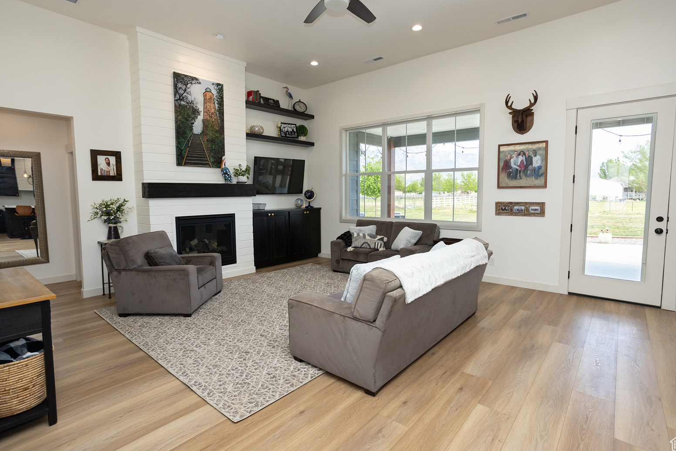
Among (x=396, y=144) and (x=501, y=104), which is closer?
(x=501, y=104)

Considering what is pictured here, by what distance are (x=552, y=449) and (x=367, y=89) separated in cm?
568

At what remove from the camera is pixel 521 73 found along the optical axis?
446 cm

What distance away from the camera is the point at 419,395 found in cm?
224

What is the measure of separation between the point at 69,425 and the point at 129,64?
4462 millimetres

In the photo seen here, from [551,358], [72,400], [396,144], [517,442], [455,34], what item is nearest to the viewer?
[517,442]

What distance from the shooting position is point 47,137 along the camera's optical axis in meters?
4.77

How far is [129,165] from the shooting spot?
473cm

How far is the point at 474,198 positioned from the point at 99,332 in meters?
4.89

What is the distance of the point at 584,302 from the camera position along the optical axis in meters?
3.99

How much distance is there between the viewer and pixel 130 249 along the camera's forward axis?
12.0 feet

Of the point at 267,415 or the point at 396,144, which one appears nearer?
the point at 267,415

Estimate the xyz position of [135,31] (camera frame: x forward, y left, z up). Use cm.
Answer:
(441, 261, 252)

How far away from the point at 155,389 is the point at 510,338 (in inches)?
114

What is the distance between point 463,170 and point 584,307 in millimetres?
2377

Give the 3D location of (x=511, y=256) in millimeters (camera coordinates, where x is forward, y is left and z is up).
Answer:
(4707, -2414, -425)

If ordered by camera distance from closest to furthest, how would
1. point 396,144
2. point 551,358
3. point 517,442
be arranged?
1. point 517,442
2. point 551,358
3. point 396,144

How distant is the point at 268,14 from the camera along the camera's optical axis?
4.05 m

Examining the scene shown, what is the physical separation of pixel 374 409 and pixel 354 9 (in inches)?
133

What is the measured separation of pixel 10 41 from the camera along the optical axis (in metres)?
3.78

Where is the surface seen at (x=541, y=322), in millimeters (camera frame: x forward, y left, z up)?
(3404, -2041, -975)

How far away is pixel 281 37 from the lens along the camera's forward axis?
15.2 feet

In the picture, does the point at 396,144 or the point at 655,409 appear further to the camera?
the point at 396,144
